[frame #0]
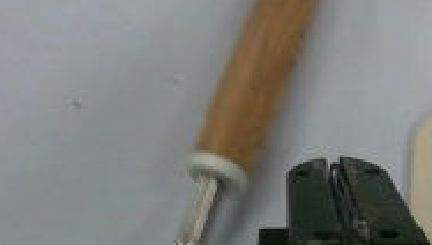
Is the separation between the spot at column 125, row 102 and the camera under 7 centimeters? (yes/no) No.
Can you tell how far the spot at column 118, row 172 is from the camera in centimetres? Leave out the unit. 15.9
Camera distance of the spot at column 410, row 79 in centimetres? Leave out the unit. 15.6
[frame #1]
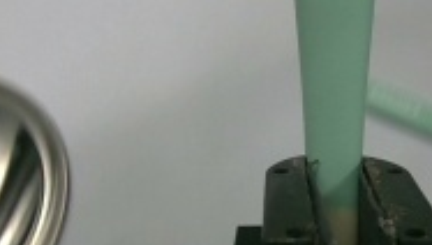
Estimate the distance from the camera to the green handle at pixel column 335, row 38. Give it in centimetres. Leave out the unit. 8.1
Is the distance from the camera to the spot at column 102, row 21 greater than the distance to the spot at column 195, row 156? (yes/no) Yes.
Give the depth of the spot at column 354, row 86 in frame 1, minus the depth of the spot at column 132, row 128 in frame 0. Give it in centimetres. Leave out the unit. -8.3
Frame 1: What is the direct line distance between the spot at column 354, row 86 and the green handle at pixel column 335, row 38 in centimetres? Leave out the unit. 0.9
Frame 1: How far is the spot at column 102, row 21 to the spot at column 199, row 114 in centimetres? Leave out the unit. 8.3
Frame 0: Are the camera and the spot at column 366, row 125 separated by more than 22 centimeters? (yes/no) No.
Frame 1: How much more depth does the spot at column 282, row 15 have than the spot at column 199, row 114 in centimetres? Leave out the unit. 3.7
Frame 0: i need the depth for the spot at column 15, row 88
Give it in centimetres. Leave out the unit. 18.0
